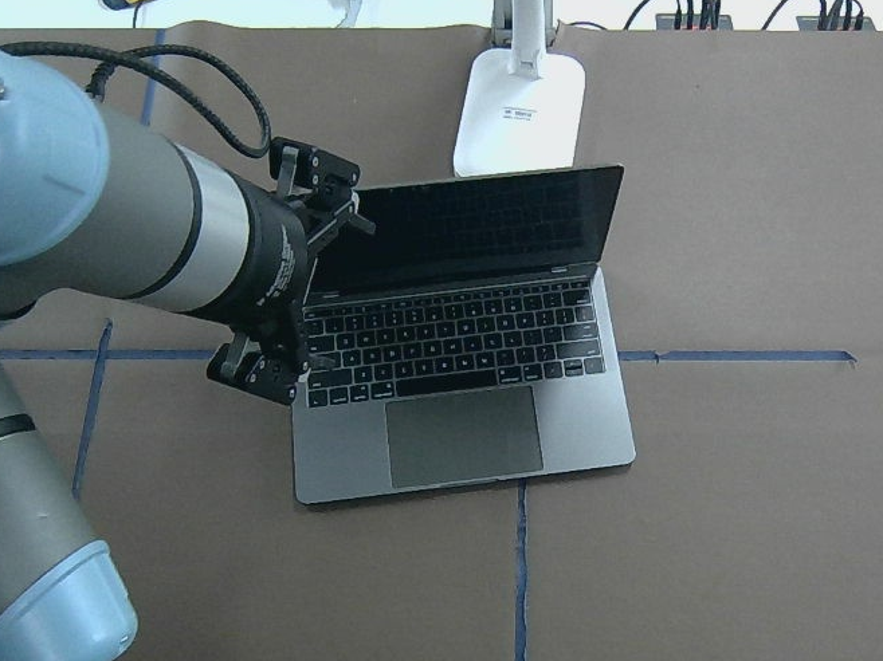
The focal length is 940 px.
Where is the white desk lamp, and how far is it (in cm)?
(521, 106), 96.9 cm
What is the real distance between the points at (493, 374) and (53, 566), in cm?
52.3
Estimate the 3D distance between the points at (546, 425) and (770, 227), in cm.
31.7
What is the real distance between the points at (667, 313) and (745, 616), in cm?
30.2
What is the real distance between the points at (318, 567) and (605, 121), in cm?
55.6
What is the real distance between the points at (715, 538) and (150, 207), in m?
0.575
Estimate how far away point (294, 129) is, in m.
0.987
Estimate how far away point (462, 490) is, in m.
0.850
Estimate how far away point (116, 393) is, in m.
0.414
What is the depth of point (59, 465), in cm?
39.3
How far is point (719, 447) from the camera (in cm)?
86.5
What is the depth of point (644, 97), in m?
1.011
